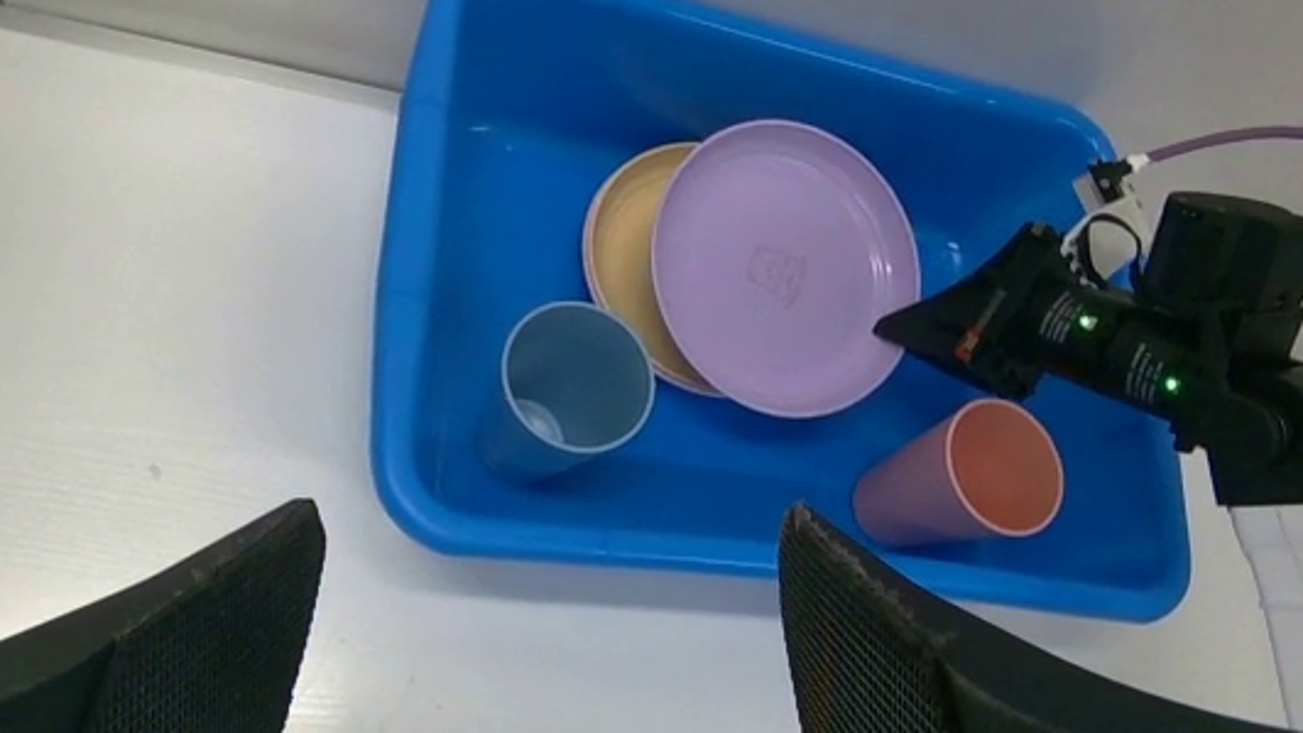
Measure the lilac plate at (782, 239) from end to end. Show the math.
True size ≈ 19.8 cm
Edge pixels: (745, 404), (824, 133)
Size in the image = √((824 - 745)² + (404 - 133)²) = 282 px
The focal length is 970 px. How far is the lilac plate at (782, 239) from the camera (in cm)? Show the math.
Depth = focal length · true size / size in the image = 970 · 19.8 / 282 = 68.1 cm
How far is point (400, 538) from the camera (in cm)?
59.9
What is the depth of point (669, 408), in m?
0.683
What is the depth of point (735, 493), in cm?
67.7
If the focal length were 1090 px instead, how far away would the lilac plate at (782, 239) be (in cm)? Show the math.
Depth = focal length · true size / size in the image = 1090 · 19.8 / 282 = 76.5 cm
